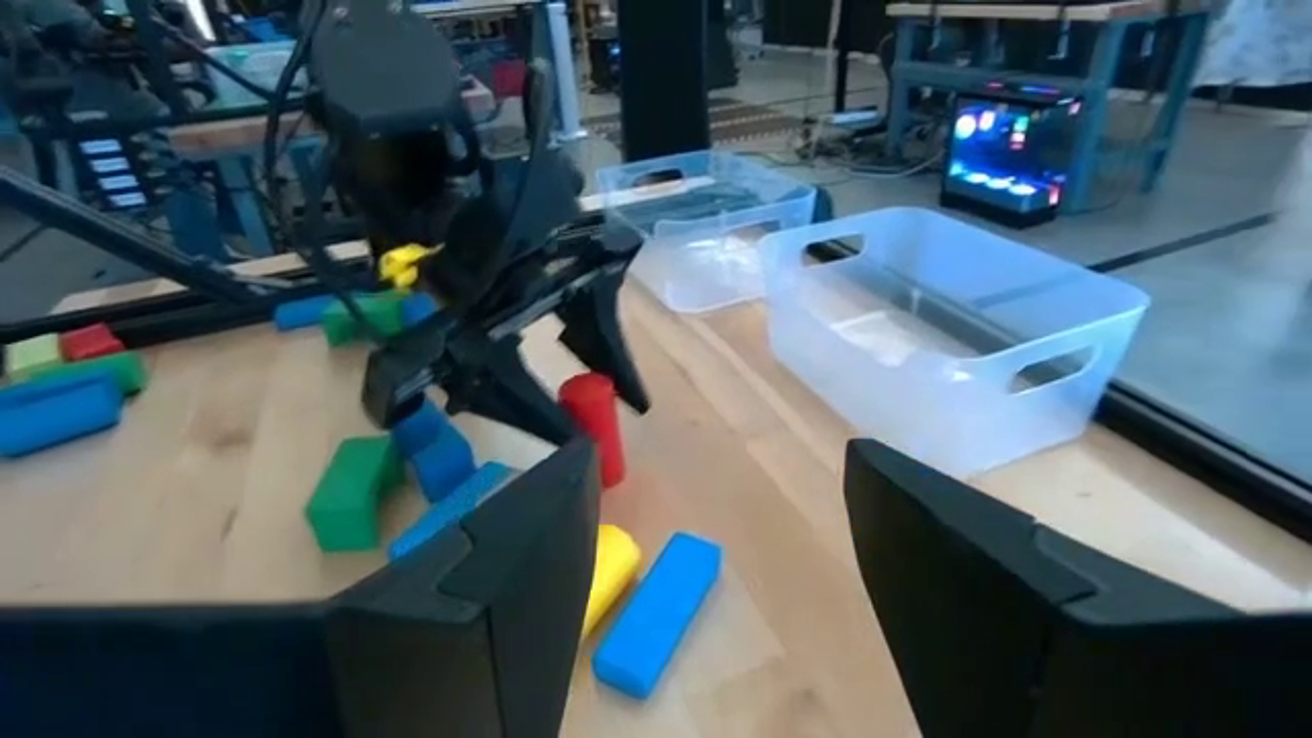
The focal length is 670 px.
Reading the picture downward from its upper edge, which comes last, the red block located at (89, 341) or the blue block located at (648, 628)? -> the blue block
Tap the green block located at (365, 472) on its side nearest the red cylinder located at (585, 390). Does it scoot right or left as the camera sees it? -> left
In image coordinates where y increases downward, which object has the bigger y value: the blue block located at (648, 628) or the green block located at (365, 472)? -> the blue block
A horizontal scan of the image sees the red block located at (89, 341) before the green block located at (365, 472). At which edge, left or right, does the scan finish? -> right
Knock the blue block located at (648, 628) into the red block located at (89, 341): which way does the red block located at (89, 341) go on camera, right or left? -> left
